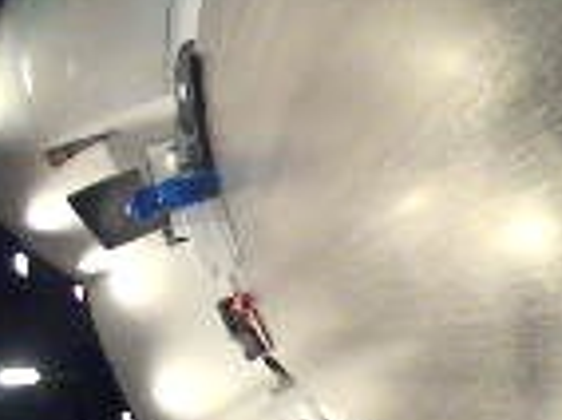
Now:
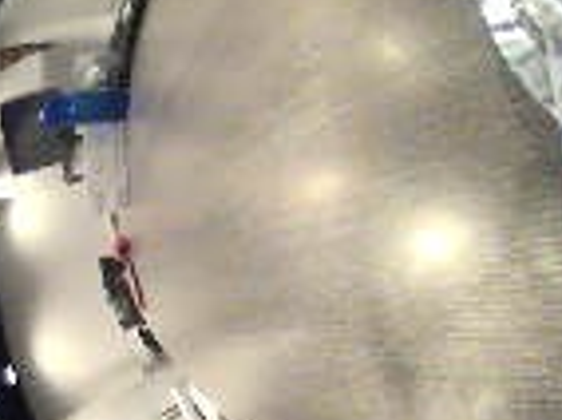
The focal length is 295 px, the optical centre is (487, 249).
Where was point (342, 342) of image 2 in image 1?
[469, 361]
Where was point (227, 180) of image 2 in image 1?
[336, 226]
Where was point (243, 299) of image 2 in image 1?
[368, 326]
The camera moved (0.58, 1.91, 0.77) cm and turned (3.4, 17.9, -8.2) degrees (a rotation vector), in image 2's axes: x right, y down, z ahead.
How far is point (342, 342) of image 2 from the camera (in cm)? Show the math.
In image 1: (469, 361)
Lens distortion: too large to triangulate
Depth ~ 13.4 cm
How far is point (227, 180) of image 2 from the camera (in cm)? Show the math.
In image 1: (336, 226)
Lens distortion: too large to triangulate
Depth ~ 14.6 cm
